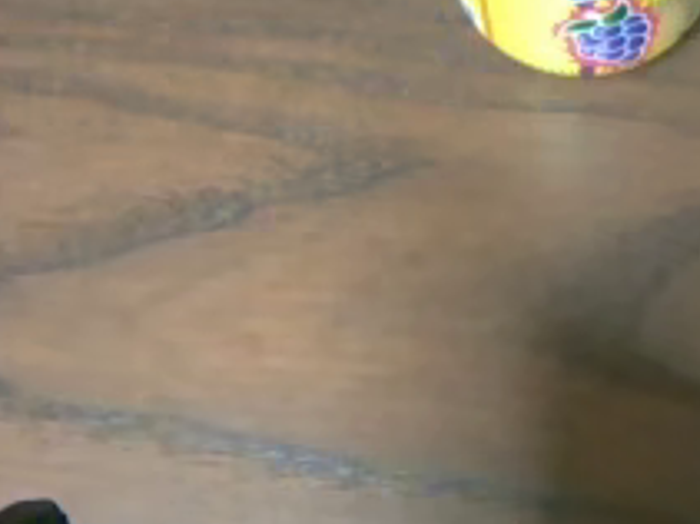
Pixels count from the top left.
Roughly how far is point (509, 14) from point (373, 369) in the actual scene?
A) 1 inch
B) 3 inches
B
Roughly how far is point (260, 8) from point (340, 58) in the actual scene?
1 inch
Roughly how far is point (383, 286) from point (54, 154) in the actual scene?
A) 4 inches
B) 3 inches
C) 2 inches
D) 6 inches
B
